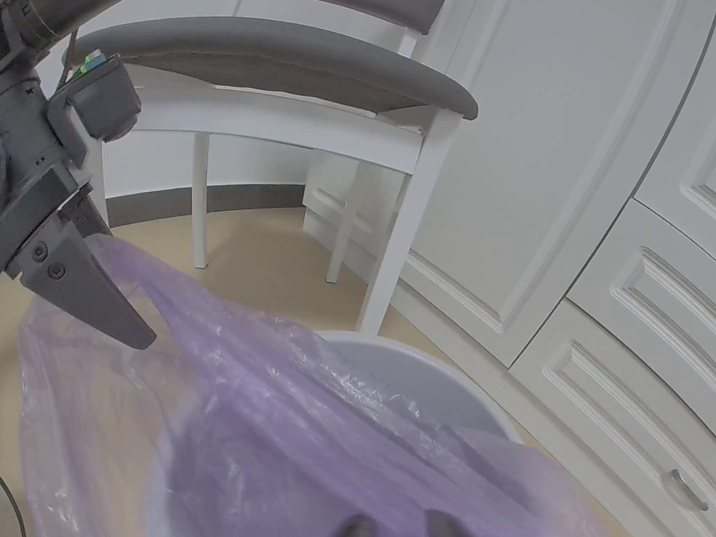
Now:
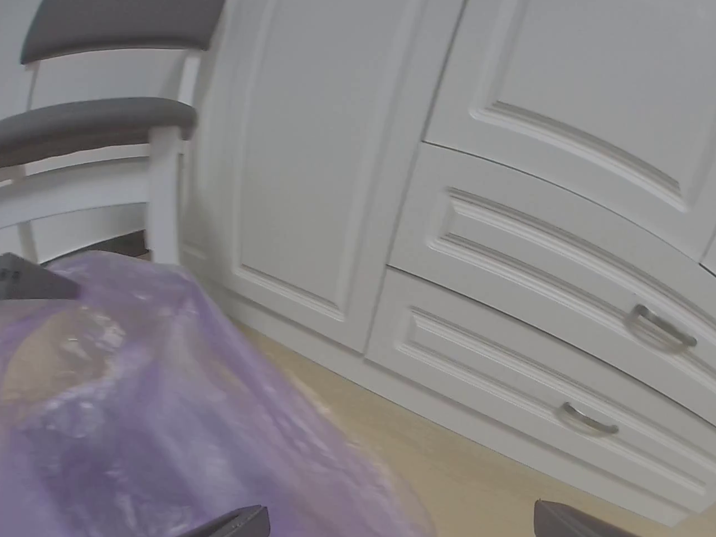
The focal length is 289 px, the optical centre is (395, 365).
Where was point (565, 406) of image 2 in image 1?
[673, 472]
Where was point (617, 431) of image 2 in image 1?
[706, 509]
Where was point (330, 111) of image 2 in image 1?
[548, 138]
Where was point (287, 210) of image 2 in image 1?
[477, 215]
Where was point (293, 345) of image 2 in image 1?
[435, 338]
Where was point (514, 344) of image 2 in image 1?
[653, 403]
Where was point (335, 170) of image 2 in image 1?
[540, 194]
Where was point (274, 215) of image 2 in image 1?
[462, 215]
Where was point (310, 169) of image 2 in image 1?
[513, 185]
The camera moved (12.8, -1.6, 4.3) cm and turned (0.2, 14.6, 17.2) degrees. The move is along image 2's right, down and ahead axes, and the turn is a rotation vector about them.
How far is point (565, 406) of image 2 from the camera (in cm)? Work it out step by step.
Same point in image 1: (673, 472)
Lens distortion: too large to triangulate
Estimated depth ≈ 41.5 cm
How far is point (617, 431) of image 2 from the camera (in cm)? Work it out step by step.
Same point in image 1: (706, 509)
Lens distortion: too large to triangulate
Estimated depth ≈ 39.3 cm
